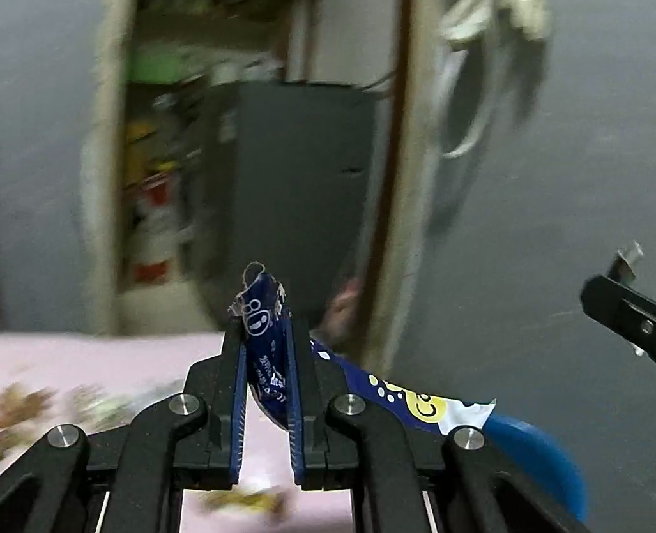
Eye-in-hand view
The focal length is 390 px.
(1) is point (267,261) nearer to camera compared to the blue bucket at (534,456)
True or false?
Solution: False.
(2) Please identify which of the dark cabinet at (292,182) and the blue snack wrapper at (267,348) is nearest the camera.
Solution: The blue snack wrapper.
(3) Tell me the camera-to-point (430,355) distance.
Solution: 1094 millimetres.
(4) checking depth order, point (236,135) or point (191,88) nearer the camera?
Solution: Point (236,135).
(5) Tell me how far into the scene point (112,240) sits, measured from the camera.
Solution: 683 millimetres.
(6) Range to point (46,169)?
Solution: 550 millimetres.
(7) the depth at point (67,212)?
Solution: 599 millimetres.
